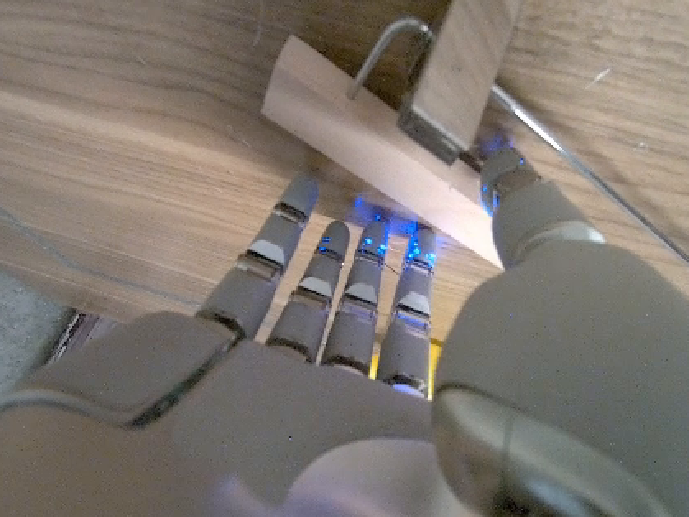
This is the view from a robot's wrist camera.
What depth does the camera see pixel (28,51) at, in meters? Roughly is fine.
The depth is 0.18 meters.
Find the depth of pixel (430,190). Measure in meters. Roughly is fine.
Around 0.14 meters.
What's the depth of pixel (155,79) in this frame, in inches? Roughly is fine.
Close to 7 inches.
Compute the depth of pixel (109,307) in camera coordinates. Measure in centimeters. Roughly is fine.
Around 60 centimeters.
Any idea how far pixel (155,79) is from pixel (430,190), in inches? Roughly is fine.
About 5 inches.
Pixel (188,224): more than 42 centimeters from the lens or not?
no
